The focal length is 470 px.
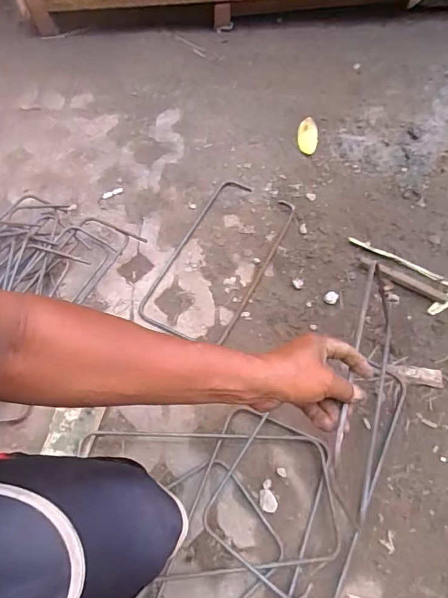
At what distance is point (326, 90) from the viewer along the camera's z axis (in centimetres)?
107.1

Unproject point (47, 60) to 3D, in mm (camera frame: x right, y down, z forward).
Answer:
(-473, -639, 1235)

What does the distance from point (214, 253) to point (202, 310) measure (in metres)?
0.123

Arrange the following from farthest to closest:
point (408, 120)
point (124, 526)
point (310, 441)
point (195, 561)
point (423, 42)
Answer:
point (423, 42)
point (408, 120)
point (310, 441)
point (195, 561)
point (124, 526)

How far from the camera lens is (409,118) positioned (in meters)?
1.045

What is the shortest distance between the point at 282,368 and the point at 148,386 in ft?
0.432

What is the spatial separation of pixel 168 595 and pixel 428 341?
0.538 metres

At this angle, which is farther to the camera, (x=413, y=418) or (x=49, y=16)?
(x=49, y=16)

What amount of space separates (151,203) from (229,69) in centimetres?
47.4

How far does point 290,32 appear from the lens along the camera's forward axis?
1.228 m

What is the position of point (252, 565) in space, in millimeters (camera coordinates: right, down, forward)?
(37, 340, 613)

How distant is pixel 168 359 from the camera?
430 millimetres

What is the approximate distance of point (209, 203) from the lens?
93.7 centimetres

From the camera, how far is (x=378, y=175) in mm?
959

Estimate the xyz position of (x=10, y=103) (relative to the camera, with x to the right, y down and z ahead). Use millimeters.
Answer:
(-516, -471, 1108)

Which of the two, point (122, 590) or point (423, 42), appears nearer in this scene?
point (122, 590)

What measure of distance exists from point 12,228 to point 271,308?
47.7cm

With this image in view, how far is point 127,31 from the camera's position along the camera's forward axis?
1.261 metres

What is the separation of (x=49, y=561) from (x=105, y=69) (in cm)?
110.9

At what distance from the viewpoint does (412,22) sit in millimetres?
1205

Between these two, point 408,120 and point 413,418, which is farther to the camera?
point 408,120

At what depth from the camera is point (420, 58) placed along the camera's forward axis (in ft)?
3.696

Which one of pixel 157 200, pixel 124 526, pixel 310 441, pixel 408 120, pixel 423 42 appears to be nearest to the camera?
pixel 124 526
